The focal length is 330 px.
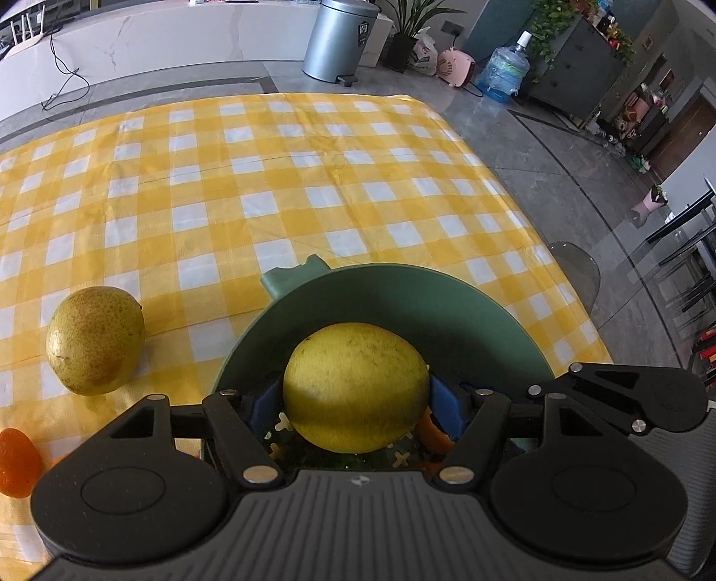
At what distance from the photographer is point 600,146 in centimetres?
254.5

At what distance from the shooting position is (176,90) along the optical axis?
0.946 meters

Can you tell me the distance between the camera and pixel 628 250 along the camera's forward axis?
57.72 inches

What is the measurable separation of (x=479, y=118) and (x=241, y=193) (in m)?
1.720

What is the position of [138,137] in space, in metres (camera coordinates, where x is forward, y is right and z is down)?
(0.269, -0.238, -0.173)

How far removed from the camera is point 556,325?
313 millimetres

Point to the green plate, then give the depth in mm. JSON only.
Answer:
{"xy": [470, 304], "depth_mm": 192}

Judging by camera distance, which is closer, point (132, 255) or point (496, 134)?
point (132, 255)

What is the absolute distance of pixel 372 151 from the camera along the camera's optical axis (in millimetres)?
356

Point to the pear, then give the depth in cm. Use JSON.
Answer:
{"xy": [356, 387], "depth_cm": 11.7}

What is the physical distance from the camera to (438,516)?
4.8cm

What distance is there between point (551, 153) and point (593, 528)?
2247mm

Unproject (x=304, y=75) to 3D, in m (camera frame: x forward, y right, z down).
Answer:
(1.217, -0.241, -0.981)

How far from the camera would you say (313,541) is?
0.043 meters

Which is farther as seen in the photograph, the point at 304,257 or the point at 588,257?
the point at 588,257

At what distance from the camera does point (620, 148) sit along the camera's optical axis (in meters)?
2.993

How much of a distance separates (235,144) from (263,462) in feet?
1.061

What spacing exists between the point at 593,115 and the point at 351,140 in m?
3.566

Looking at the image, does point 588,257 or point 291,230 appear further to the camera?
point 588,257
